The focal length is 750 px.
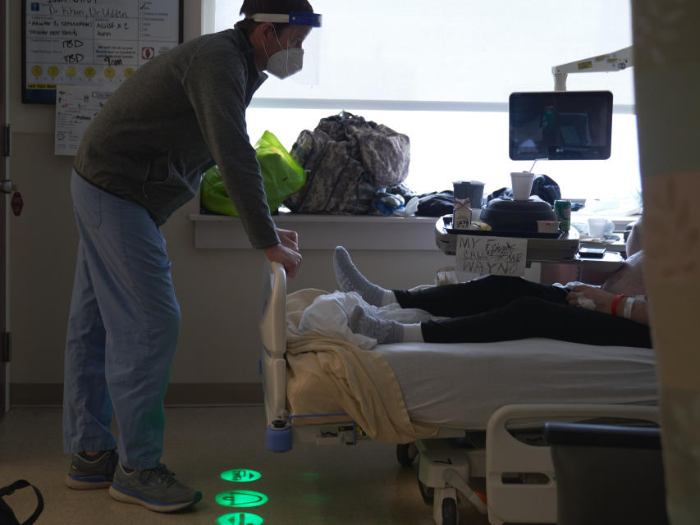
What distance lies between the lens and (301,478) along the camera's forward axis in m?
2.55

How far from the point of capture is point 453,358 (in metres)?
2.03

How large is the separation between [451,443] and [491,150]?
5.95ft

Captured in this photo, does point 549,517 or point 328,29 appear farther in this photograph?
point 328,29

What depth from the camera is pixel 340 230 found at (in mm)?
3338

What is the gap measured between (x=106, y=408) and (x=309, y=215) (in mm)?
1251

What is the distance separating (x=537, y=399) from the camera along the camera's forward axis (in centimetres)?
204

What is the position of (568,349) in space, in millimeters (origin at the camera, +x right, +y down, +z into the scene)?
(621, 246, 2134)

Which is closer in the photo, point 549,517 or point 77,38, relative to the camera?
point 549,517

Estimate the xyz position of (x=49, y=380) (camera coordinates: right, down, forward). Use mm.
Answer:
(-1324, 519, 3282)

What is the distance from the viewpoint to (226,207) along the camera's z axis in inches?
126

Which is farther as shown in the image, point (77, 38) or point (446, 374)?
point (77, 38)

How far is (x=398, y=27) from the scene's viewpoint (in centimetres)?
342

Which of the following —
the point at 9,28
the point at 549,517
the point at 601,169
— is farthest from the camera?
the point at 601,169

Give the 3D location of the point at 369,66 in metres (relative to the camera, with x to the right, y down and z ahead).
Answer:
(0.09, -0.90, 3.43)

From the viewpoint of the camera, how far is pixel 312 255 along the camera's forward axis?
3.37 metres

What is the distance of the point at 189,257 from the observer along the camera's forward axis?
3.29 metres

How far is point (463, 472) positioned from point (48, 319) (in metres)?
2.05

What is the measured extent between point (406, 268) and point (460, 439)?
3.83 ft

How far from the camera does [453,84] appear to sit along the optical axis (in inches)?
138

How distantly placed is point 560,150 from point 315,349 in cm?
114

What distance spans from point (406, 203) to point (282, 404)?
1.69 metres

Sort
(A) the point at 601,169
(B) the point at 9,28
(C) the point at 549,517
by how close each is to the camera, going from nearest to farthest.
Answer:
1. (C) the point at 549,517
2. (B) the point at 9,28
3. (A) the point at 601,169
